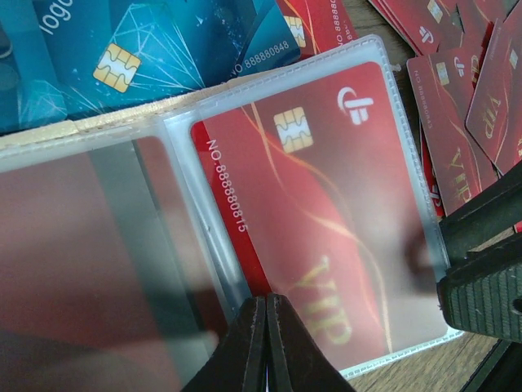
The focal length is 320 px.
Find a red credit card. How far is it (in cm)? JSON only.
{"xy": [320, 24], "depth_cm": 12.1}
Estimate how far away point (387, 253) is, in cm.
9.7
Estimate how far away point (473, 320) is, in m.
0.08
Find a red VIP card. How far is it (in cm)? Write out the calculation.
Pixel: (318, 212)
Opposite edges: (283, 93), (374, 358)
Apparent size = √((374 − 283)² + (358 − 93)²) = 280 px
Real size ≈ 8.6 cm
Distance from the camera = focal length × real size / apparent size = 320 × 8.6 / 280 = 9.8 cm
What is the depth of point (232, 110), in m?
0.09
